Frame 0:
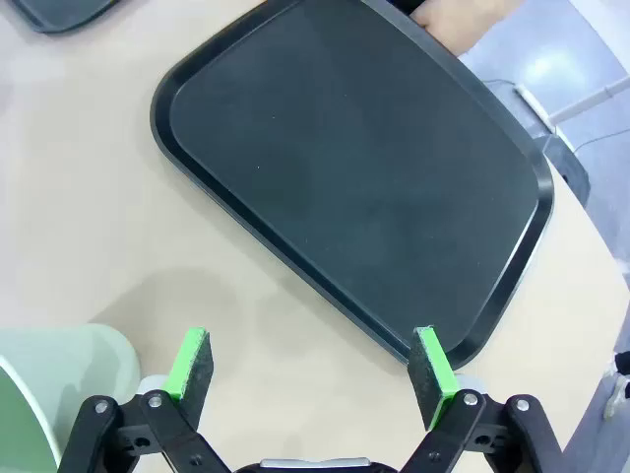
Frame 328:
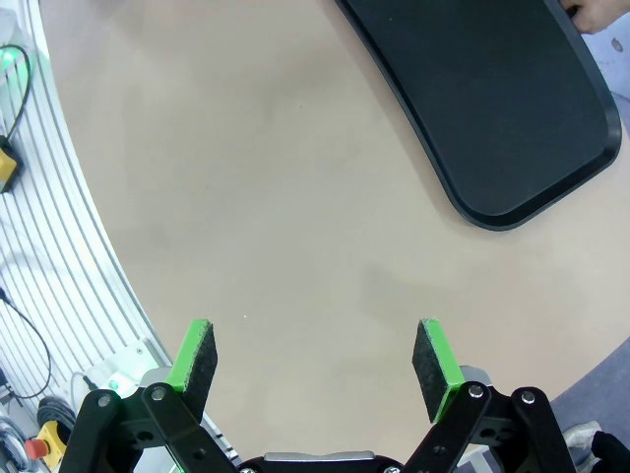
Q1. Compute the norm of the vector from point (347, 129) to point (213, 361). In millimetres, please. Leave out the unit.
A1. 255

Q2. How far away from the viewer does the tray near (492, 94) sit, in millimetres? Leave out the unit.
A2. 308

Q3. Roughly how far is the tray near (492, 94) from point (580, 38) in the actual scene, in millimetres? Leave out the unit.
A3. 176

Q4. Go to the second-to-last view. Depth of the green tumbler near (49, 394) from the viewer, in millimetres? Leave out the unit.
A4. 100

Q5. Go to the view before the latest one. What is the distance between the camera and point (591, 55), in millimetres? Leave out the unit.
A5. 1671

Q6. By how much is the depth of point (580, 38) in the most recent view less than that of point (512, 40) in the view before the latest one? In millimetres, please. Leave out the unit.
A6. 1161

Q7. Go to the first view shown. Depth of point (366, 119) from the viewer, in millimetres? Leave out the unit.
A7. 285

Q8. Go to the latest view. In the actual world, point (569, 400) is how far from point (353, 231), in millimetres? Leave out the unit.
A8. 1598

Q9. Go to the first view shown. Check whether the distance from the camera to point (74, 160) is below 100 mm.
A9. Nope

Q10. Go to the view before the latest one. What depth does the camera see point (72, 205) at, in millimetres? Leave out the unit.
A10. 231

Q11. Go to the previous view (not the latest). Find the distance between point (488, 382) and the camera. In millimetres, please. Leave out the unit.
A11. 291

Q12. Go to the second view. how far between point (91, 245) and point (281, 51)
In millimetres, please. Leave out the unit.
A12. 394

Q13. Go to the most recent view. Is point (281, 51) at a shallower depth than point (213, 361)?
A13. Nope

